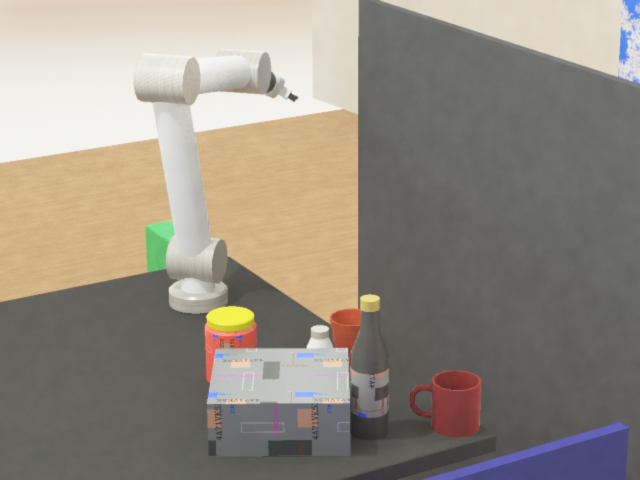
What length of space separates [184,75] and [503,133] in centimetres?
60.5

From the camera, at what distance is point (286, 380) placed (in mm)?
2516

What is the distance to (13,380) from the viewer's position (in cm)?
274.1

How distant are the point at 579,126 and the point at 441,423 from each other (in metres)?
0.583

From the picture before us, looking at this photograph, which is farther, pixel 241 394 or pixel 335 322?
pixel 335 322

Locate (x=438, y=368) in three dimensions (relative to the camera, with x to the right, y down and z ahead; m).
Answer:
(0.244, 0.265, 3.277)

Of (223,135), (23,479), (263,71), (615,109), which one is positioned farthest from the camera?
(223,135)

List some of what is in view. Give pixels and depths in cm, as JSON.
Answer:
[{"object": "mug", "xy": [452, 403], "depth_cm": 250.9}, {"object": "bottle", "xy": [369, 375], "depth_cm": 248.1}]

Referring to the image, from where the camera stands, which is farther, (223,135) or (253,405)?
(223,135)

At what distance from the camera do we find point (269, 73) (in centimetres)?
319.0

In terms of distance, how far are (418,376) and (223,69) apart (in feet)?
2.662

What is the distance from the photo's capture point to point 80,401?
104.76 inches

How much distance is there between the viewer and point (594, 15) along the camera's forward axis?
628.9 cm

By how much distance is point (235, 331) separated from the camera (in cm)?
266.4

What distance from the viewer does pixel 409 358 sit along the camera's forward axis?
132.82 inches

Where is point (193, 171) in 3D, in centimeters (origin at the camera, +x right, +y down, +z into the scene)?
(-23.0, -12.5, 289.1)

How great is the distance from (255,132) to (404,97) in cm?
430.7

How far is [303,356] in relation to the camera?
102.50 inches
